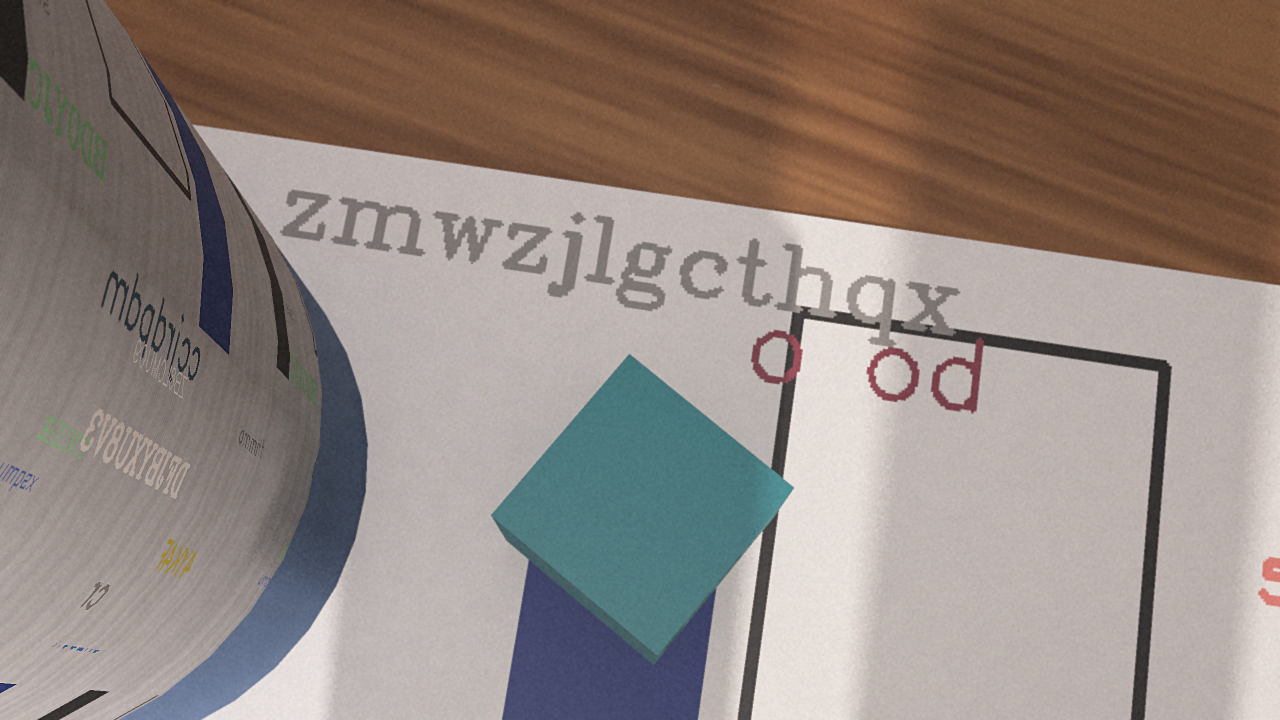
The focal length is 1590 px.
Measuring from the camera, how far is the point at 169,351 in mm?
144

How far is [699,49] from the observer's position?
0.269 m

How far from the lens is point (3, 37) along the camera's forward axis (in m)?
0.104

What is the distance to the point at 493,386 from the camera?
0.835 ft

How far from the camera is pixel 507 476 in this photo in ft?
0.824

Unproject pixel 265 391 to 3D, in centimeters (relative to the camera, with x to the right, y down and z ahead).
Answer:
(-4.2, 0.4, 18.0)

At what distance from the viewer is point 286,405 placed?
191 mm

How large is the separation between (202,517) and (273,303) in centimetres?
3.0

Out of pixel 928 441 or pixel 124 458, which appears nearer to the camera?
pixel 124 458

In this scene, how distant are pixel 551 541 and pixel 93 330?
0.338 feet

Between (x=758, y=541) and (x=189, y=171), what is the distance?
4.85 inches

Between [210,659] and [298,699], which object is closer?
[210,659]

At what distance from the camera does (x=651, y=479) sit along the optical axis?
8.70 inches

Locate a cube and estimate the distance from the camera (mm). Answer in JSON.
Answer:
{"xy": [641, 508], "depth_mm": 220}

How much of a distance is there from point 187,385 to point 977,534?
0.140 meters

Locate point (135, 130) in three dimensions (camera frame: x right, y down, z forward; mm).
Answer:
(-43, -19, 134)

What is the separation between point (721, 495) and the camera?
0.221m

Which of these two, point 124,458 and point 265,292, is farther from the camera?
point 265,292
